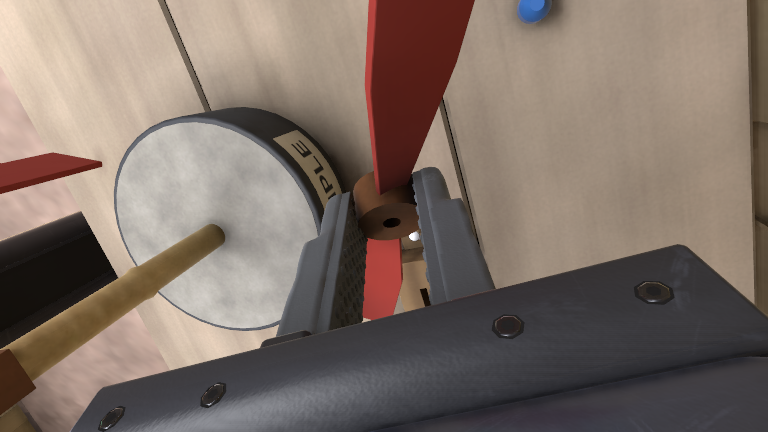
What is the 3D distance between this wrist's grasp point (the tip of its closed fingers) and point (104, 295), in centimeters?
15.5

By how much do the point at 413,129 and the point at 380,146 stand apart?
12mm

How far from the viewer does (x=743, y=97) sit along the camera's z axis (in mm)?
243

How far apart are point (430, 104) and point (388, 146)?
0.057 ft

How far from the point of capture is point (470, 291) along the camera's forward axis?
85 millimetres

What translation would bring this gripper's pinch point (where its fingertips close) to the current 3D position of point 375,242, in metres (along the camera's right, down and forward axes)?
(-0.006, 0.017, 0.019)

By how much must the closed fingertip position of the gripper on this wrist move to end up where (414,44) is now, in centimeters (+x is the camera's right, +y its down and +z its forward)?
(0.5, -3.6, -6.2)

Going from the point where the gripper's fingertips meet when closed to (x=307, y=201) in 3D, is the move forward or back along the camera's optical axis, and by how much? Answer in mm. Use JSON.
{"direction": "forward", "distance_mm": 107}

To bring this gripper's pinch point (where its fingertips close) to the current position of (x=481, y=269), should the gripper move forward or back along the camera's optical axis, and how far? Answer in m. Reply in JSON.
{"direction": "back", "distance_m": 0.065}

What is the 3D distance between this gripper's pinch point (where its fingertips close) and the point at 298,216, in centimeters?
12.7

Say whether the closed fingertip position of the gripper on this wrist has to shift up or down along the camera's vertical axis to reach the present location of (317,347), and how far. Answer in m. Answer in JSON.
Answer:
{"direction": "down", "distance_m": 0.028}

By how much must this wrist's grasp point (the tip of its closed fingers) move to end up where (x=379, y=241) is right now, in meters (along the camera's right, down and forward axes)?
(-0.004, 0.016, 0.017)

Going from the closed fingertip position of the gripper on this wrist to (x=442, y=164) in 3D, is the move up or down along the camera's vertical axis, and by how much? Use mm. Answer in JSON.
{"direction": "up", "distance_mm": 34}

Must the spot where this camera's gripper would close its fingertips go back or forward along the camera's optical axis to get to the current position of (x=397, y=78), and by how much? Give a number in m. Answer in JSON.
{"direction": "back", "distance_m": 0.056}

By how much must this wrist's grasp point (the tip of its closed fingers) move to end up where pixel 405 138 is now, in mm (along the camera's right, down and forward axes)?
(5, -19, -34)

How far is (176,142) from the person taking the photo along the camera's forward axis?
0.877 ft

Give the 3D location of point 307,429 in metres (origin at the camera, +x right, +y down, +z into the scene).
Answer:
(-0.011, 0.030, 0.056)

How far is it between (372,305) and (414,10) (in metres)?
0.178

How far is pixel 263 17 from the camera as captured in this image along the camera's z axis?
0.286 metres

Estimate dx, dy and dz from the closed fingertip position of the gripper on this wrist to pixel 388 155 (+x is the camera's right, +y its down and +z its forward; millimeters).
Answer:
(-1, -14, -32)
